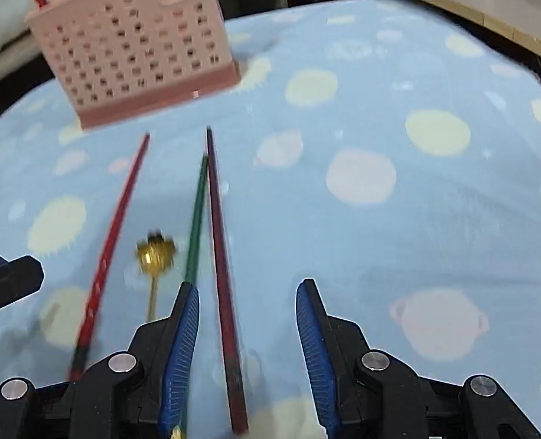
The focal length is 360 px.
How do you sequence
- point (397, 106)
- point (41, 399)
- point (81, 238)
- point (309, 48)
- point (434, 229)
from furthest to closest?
point (309, 48) → point (397, 106) → point (81, 238) → point (434, 229) → point (41, 399)

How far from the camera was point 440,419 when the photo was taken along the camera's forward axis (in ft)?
0.220

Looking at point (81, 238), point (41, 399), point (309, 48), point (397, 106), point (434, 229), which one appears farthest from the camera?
point (309, 48)

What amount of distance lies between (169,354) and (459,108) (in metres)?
0.288

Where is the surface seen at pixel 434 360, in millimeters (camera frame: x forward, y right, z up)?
(158, 81, -69)

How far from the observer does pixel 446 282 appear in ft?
0.598

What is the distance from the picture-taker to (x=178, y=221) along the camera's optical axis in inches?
9.71

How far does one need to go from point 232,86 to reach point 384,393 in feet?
1.082

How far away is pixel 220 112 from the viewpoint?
1.053 ft

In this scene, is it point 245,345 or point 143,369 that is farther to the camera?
point 245,345

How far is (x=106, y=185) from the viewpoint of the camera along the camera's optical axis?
289 mm

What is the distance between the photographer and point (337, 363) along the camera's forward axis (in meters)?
0.081

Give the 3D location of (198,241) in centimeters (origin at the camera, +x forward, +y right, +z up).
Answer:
(23.2, -4.6, -1.4)

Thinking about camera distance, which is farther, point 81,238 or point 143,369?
point 81,238

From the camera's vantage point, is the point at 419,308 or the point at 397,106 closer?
the point at 419,308

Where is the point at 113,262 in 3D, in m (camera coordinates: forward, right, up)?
(0.234, -0.107, -0.031)

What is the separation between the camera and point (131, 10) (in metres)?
0.272

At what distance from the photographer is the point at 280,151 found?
0.271 meters

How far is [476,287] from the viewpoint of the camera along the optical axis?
0.578 ft

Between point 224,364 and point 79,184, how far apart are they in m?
0.218

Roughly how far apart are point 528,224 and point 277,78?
0.854 ft

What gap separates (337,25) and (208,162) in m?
0.273

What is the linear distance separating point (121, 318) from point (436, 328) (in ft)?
0.587
